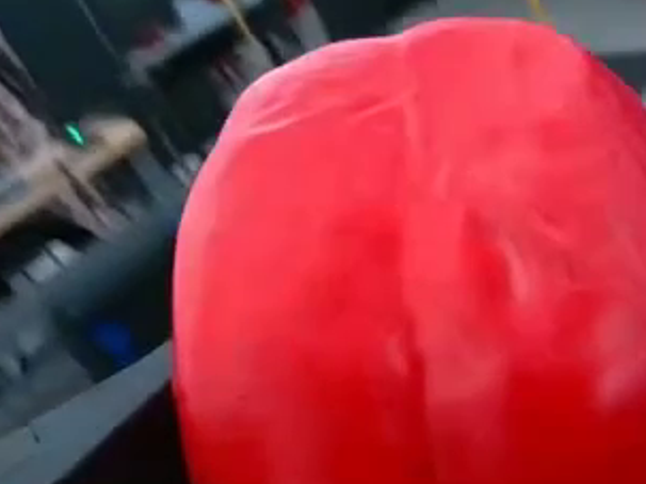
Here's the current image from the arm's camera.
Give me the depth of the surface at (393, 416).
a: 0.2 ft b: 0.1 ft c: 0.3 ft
a: 0.2 ft

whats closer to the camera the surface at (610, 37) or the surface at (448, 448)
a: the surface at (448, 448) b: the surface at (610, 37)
a: the surface at (448, 448)

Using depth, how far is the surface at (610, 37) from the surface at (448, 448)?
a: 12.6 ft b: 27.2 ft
a: 12.6 ft

